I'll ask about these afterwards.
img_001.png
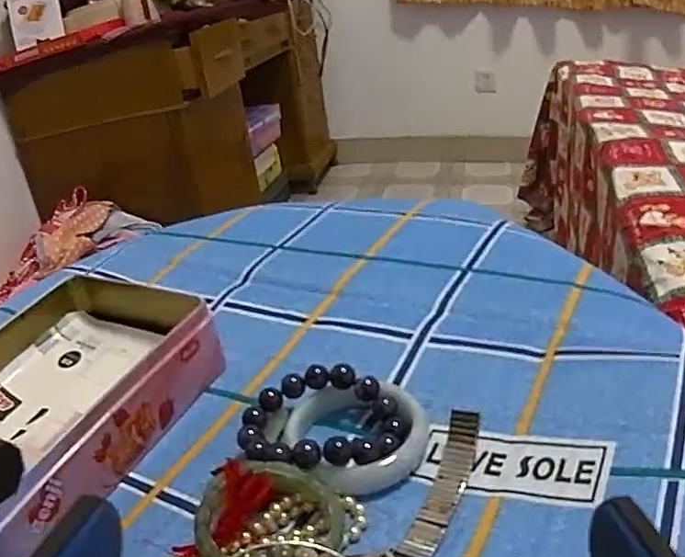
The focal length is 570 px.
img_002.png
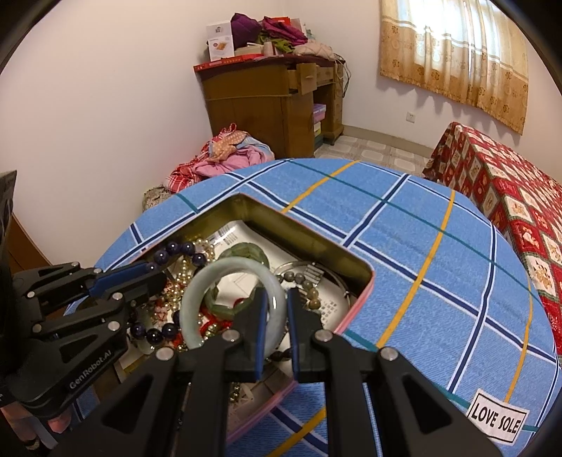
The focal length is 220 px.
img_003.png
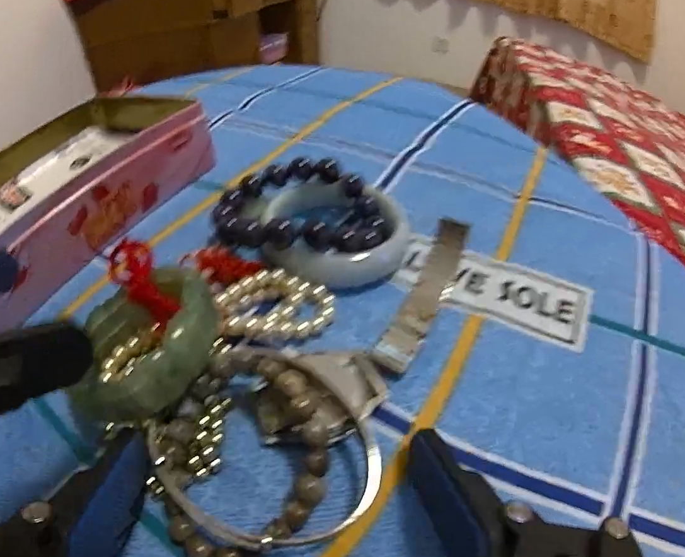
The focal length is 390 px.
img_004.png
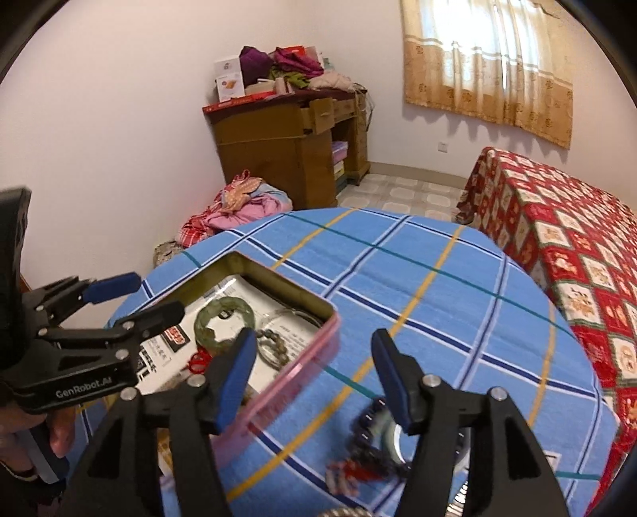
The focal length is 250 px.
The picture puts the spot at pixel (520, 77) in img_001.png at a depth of 2093 millimeters.
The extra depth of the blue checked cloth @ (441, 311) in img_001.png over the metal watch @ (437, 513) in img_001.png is 123 millimeters.
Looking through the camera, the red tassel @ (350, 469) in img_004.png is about 119 millimeters away.
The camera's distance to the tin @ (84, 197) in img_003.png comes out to 161 millimeters.
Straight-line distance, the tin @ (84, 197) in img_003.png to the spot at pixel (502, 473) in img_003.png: 217 millimeters.
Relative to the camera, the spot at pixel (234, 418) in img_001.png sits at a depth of 307 millimeters.
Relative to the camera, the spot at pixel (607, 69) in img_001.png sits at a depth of 1121 millimeters.
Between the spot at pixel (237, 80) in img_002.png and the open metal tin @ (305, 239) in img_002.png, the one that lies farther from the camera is the spot at pixel (237, 80) in img_002.png.
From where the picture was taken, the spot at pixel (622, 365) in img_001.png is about 266 millimeters away.
